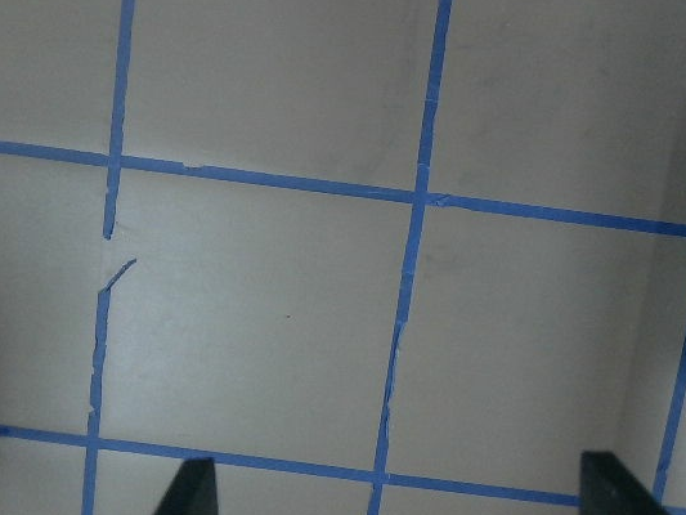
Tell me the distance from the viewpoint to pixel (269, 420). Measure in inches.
20.0
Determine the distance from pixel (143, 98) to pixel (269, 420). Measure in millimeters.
284
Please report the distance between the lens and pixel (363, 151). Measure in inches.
18.7
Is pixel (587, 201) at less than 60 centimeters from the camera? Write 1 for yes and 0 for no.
1
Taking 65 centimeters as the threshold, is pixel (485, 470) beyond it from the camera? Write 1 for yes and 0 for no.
0
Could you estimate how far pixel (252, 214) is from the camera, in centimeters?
48.4
